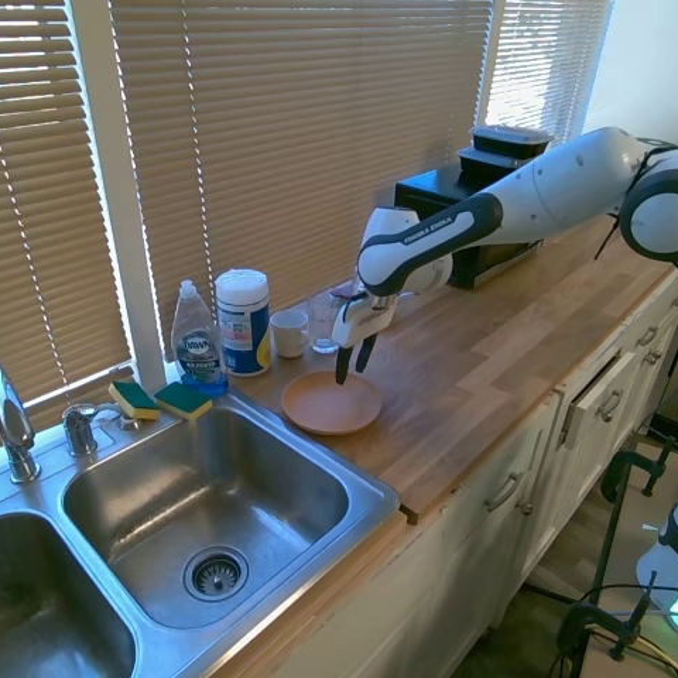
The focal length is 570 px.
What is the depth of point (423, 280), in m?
0.939
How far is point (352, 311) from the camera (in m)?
1.017
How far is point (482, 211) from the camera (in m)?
0.789
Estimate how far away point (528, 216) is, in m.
0.777
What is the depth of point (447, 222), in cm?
82.2
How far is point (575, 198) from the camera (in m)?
0.732
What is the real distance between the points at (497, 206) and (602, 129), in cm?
15.1
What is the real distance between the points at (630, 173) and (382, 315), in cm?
51.5
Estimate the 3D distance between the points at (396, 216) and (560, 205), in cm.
29.8
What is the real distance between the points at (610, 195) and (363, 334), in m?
0.481
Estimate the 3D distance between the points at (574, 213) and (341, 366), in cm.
49.7
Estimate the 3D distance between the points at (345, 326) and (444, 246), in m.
0.256
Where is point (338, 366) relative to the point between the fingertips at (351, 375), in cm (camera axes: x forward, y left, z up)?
-5.2, 3.0, 2.0
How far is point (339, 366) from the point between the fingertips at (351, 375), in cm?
6.4
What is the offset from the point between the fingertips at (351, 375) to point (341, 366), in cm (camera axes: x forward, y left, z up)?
-5.6, 2.5, 2.0
